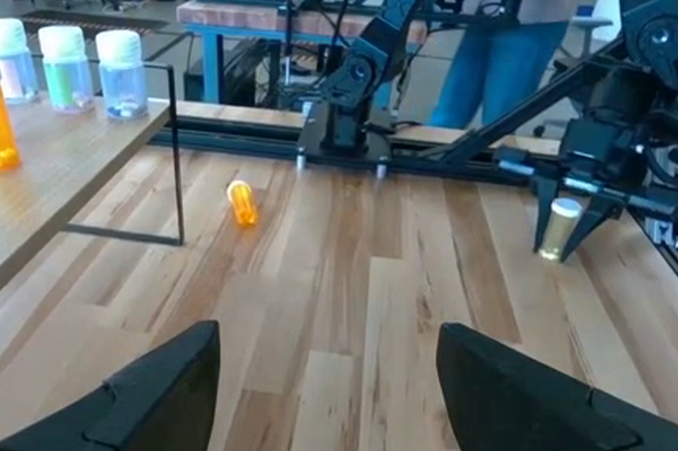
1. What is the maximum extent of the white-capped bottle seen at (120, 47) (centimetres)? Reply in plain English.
At its longest, the white-capped bottle seen at (120, 47) measures roughly 6.7 centimetres.
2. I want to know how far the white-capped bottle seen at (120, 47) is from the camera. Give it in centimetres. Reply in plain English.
From the look of it, the white-capped bottle seen at (120, 47) is 39.3 centimetres from the camera.
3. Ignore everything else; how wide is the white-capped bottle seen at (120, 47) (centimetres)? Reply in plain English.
A grasp on the white-capped bottle seen at (120, 47) requires a jaw opening of about 3.3 centimetres.
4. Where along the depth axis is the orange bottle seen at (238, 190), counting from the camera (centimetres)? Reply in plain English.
The distance between the lens and the orange bottle seen at (238, 190) is 58.4 centimetres.
